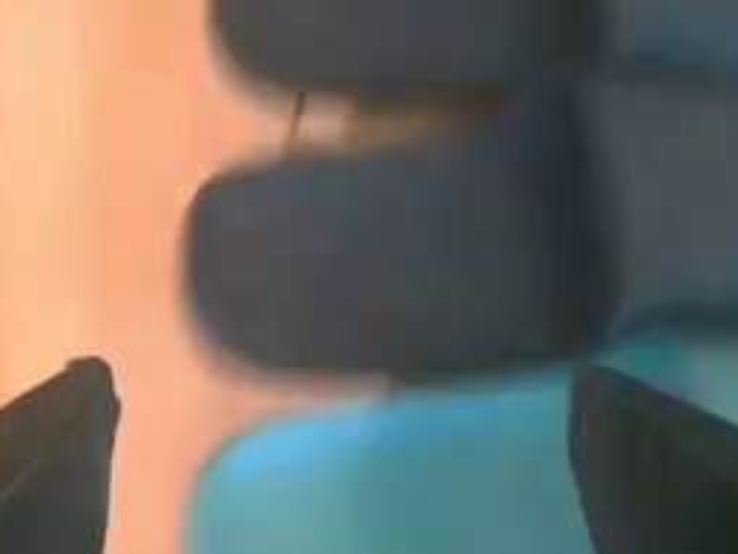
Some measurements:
How far is the point at (458, 403) from me, looking through this camera? Answer in a sentence.
It's roughly 0.289 m from the lens.
How far is the point at (607, 443) from me, looking through this camera? Answer in a sentence.
It's roughly 0.100 m from the lens.
How far is the point at (630, 10) from me, looking through this camera? Answer in a sentence.
It's roughly 0.341 m from the lens.
How far is the point at (73, 7) from me, looking through this camera? Answer in a sentence.
It's roughly 0.533 m from the lens.
How far is the point at (664, 165) from me, looking through this camera? Answer in a sentence.
It's roughly 0.322 m from the lens.
